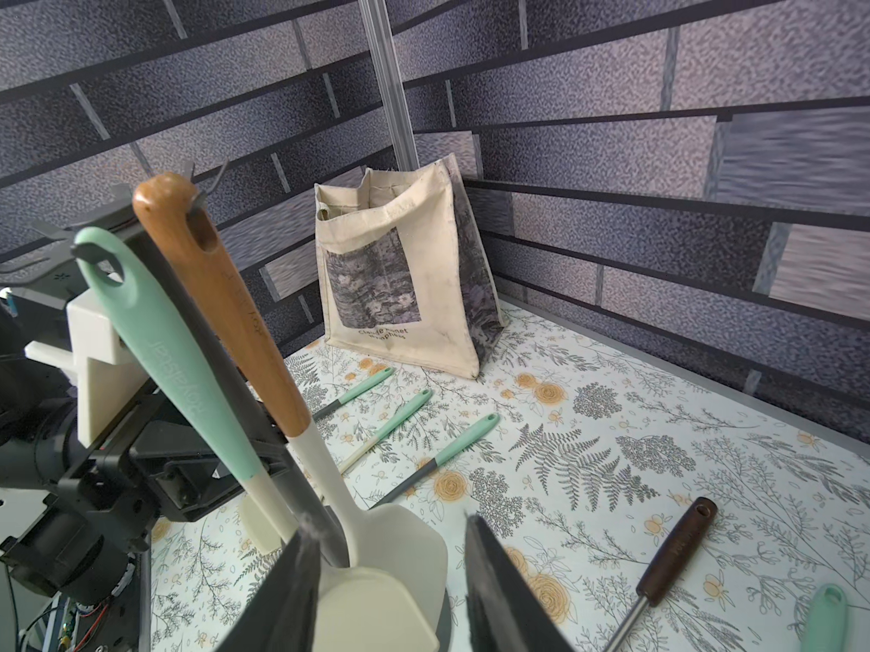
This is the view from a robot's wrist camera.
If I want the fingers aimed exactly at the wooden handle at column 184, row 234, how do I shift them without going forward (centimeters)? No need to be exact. 7 left, then 6 up
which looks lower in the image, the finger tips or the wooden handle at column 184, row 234 the finger tips
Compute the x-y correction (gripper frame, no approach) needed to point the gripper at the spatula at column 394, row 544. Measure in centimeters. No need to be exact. 0 right, then 18 down
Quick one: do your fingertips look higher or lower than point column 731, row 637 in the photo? higher
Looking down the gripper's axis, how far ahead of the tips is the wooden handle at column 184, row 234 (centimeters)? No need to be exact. 7
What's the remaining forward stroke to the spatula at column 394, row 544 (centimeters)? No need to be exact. 12
